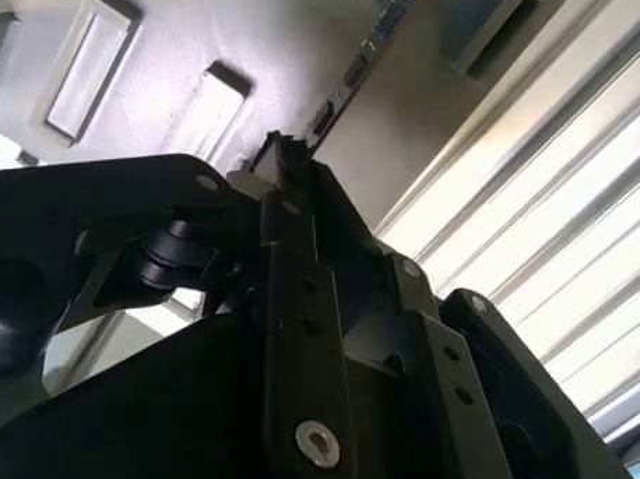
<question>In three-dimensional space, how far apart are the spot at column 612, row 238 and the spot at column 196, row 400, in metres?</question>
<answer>They're about 0.215 m apart.</answer>
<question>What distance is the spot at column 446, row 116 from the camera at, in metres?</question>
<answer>Close to 0.206 m.</answer>
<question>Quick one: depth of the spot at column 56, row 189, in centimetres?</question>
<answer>It's about 8.5 cm away.</answer>
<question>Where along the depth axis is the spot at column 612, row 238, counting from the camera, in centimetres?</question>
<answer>It's roughly 23.6 cm from the lens.</answer>
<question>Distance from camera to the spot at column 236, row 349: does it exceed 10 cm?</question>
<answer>Nope</answer>
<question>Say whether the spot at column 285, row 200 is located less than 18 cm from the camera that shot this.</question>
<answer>Yep</answer>
